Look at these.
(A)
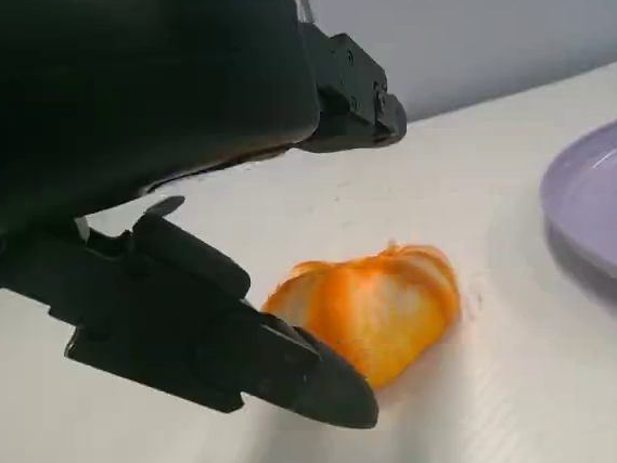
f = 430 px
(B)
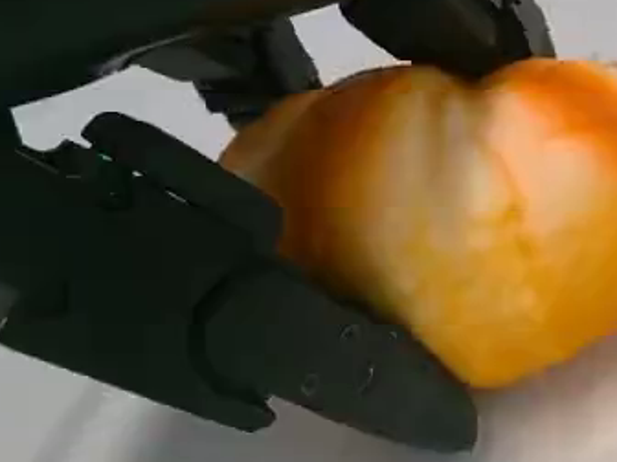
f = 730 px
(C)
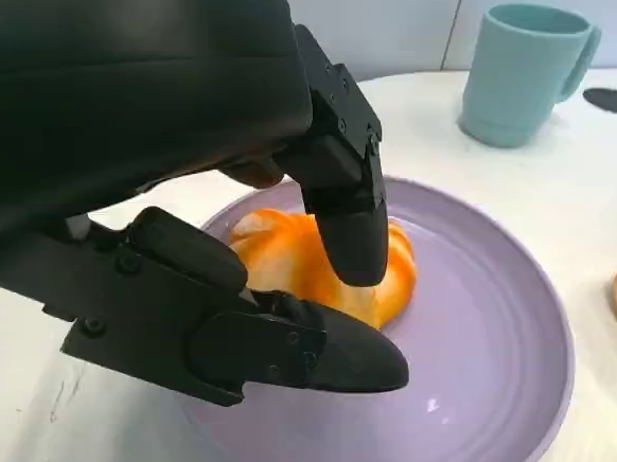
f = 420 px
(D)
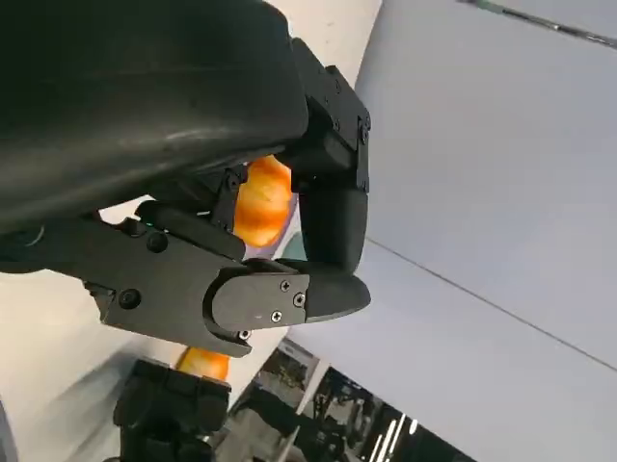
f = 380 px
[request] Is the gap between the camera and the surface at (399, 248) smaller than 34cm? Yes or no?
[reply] no
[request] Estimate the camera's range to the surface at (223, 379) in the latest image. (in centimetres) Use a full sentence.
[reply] The surface at (223, 379) in the latest image sits 46cm from the camera.
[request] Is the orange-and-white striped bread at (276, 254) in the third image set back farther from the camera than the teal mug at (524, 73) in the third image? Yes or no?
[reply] no
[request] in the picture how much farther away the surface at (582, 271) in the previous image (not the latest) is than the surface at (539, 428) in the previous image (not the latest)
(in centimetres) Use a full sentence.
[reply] How much farther the surface at (582, 271) in the previous image (not the latest) is than the surface at (539, 428) in the previous image (not the latest) from the camera: 9cm.
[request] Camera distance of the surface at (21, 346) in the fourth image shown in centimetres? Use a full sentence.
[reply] From the lens, the surface at (21, 346) in the fourth image shown is about 22cm away.
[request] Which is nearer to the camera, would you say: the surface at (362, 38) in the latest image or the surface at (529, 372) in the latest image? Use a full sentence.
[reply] Looking at the surface at (362, 38) in the latest image and the surface at (529, 372) in the latest image, the camera sits closer to the surface at (362, 38) in the latest image.
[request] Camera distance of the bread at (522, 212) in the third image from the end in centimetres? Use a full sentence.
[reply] The distance between the lens and the bread at (522, 212) in the third image from the end is 11cm.
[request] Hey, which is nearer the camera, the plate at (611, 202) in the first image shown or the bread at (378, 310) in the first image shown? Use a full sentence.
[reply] Between the bread at (378, 310) in the first image shown and the plate at (611, 202) in the first image shown, the nearer to the camera turns out to be the bread.
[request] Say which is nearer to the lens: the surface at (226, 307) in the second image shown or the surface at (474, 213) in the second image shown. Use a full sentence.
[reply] For the surface at (226, 307) in the second image shown versus the surface at (474, 213) in the second image shown, closer to the camera is the surface at (226, 307) in the second image shown.
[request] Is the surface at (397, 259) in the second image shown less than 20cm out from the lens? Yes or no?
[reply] yes
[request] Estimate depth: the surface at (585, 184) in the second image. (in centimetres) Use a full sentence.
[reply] The surface at (585, 184) in the second image has a depth from the camera of 11cm.
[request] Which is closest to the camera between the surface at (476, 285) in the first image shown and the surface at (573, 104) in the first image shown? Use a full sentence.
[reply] The surface at (476, 285) in the first image shown and the surface at (573, 104) in the first image shown differ in depth, and the closer of them is the surface at (476, 285) in the first image shown.
